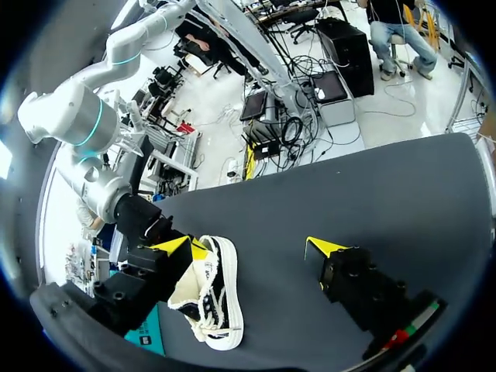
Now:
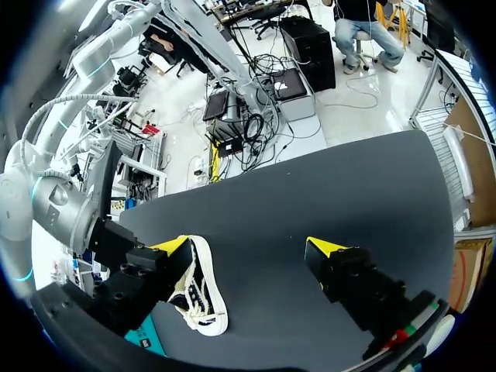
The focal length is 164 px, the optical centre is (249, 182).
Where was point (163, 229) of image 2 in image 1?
[187, 226]
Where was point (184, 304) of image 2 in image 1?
[195, 315]
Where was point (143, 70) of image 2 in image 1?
[180, 71]
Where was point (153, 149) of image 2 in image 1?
[186, 147]
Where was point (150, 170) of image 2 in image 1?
[182, 167]
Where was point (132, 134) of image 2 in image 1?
[166, 131]
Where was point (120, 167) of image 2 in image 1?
[151, 163]
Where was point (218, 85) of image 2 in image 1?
[256, 86]
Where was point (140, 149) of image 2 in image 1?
[173, 146]
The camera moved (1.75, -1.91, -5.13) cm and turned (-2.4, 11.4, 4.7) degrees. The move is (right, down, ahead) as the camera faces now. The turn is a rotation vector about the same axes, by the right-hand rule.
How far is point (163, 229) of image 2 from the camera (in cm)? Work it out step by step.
Match in image 1: (187, 226)
Lens distortion: too large to triangulate
Estimated depth ≈ 43.0 cm
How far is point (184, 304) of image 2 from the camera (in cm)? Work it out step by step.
Match in image 1: (195, 315)
Lens distortion: too large to triangulate
Estimated depth ≈ 23.3 cm
